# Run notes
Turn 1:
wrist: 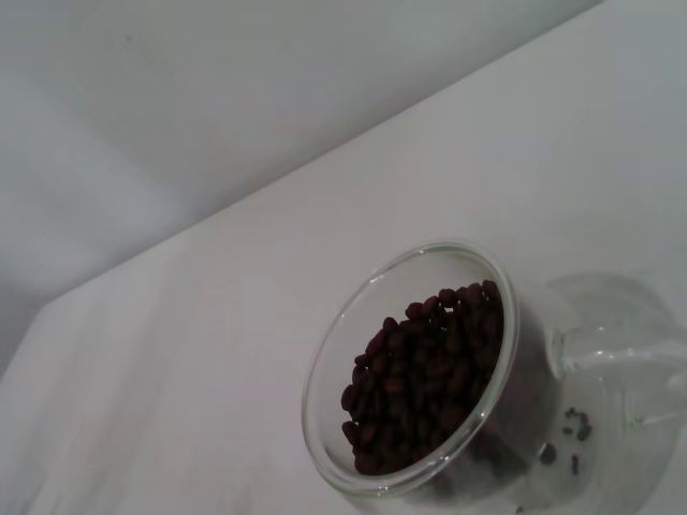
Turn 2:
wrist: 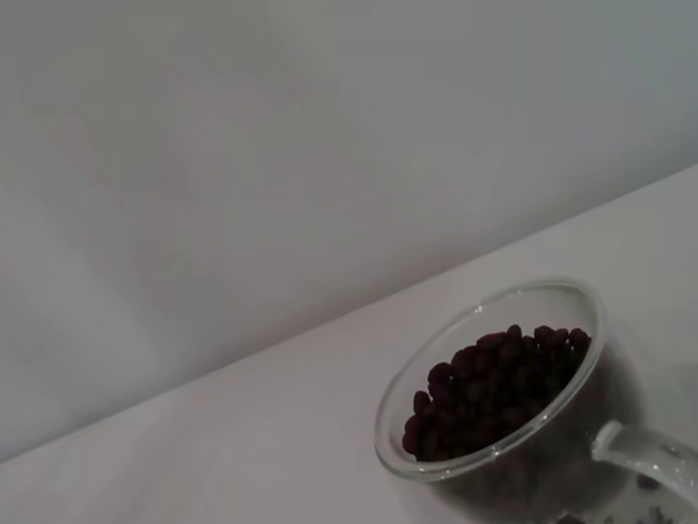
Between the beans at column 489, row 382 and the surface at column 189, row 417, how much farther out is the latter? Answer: 37.0 centimetres
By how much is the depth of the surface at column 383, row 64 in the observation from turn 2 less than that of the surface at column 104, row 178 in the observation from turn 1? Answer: 9.9 centimetres
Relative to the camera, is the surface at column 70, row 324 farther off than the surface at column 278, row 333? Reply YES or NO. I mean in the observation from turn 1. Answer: YES
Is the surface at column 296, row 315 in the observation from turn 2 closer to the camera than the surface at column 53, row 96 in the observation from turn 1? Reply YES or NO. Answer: NO
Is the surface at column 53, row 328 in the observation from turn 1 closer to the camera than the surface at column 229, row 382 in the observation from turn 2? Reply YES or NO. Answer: NO
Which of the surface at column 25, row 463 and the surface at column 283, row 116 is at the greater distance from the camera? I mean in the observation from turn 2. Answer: the surface at column 25, row 463
